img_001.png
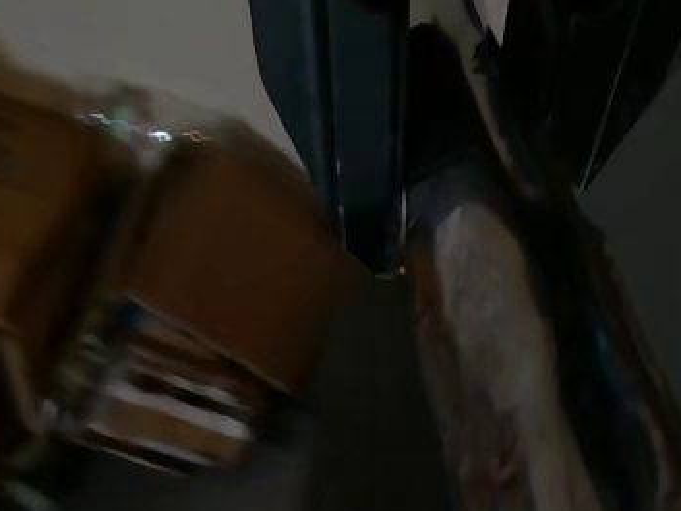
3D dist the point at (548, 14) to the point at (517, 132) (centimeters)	1.4
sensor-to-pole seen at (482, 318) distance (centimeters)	6.2
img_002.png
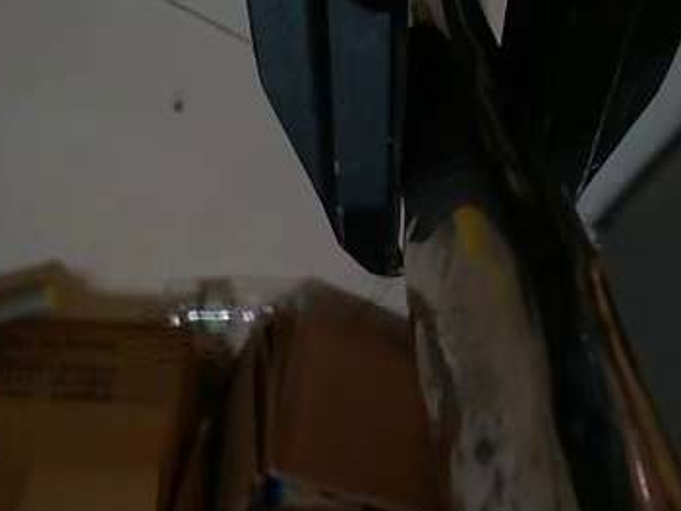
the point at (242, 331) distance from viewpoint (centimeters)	113.5
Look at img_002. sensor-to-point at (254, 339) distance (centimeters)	112.4
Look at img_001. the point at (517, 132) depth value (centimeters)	6.7
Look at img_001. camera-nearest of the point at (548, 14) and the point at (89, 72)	point at (548, 14)
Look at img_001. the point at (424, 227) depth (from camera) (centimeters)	7.2
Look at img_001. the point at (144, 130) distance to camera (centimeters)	106.9
